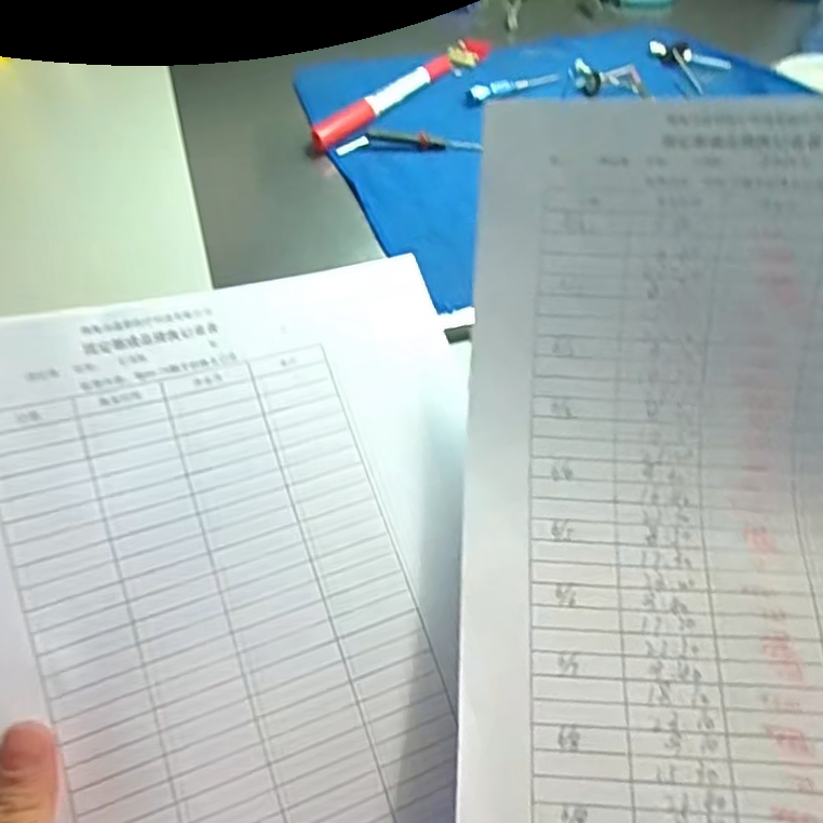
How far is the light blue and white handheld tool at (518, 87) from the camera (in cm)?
47.7
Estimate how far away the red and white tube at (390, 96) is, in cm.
47.1
